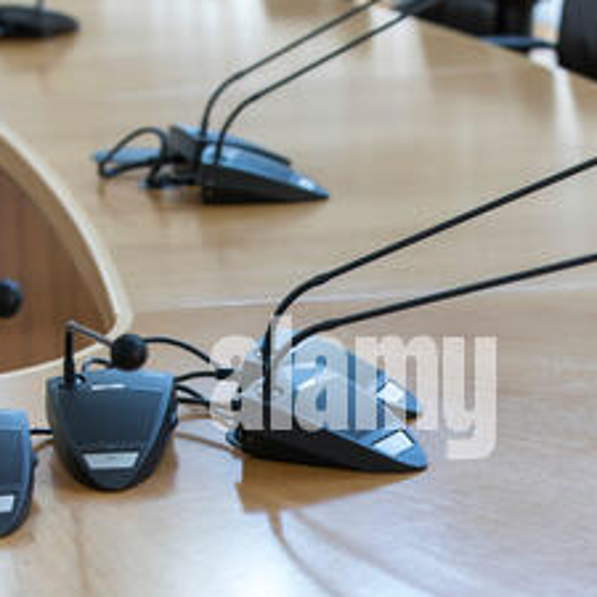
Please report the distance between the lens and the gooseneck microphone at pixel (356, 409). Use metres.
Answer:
1.80 m
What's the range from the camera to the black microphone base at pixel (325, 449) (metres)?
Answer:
1.77 m
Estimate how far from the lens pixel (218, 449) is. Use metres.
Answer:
1.81 m
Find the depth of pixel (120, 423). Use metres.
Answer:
1.77 m
